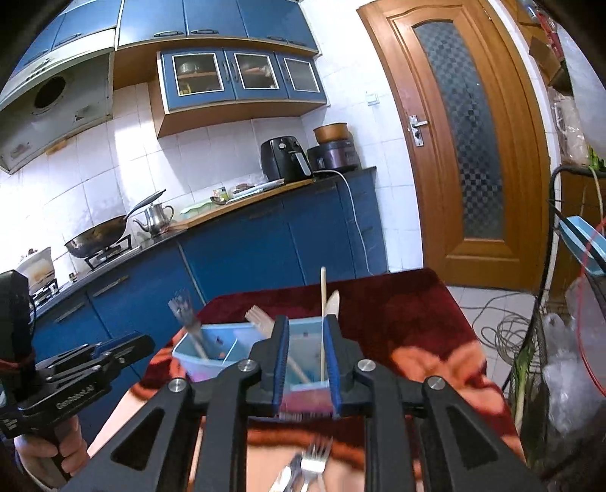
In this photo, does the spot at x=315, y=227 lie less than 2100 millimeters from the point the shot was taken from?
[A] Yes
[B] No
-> [A] Yes
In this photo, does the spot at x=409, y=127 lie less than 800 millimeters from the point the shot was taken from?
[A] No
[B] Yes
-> [A] No
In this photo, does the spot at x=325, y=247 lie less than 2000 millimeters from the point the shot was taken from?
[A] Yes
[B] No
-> [A] Yes
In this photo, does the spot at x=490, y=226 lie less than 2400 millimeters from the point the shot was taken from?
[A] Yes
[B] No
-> [A] Yes
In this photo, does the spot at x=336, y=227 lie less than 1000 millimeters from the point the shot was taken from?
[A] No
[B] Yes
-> [A] No
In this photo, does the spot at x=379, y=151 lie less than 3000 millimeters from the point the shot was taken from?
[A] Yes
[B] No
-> [A] Yes
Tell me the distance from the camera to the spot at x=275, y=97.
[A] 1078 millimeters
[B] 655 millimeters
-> [A] 1078 millimeters
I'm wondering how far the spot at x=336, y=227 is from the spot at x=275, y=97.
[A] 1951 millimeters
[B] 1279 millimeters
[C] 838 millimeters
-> [C] 838 millimeters
